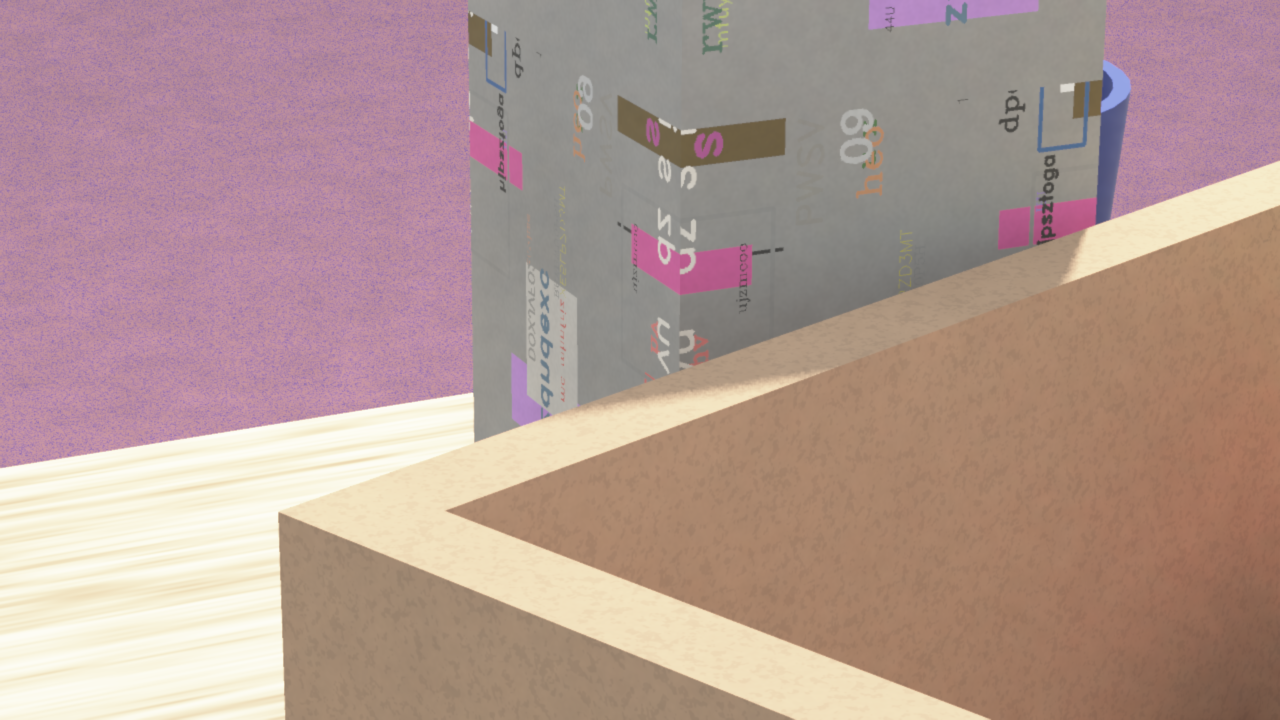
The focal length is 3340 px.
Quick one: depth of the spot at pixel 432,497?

37.0cm from the camera.

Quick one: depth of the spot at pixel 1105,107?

56.3cm from the camera.

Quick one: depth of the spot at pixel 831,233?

46.0cm from the camera.

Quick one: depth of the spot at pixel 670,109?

44.7cm from the camera.

